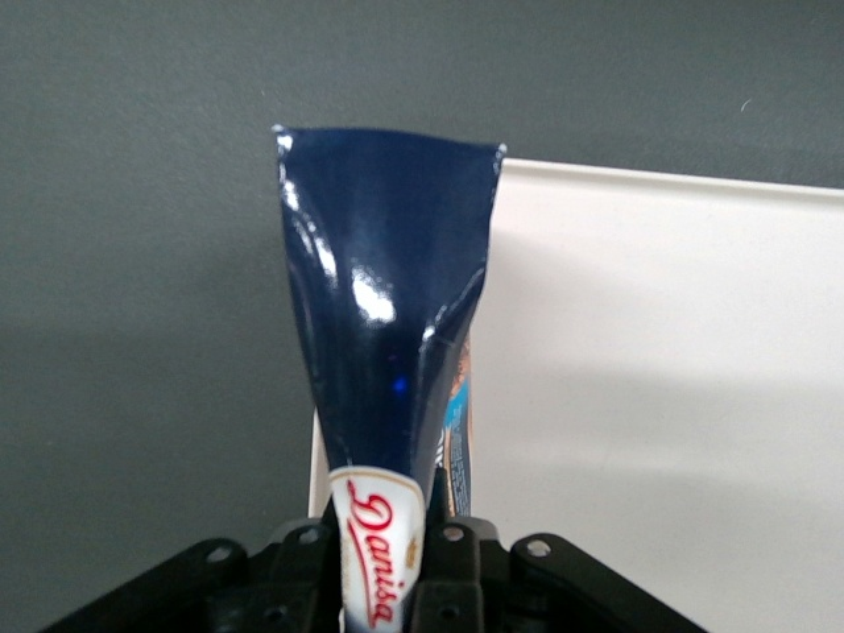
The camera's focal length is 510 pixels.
fingertip move to the pale tray seen at (661,394): Right: 12.1 centimetres; up: 0.7 centimetres; forward: 7.3 centimetres
depth reading for the dark-blue cookie box seen at (384,292): 9.8 centimetres
Up/down to aim the fingers at the dark-blue cookie box seen at (384,292) (camera frame): Up
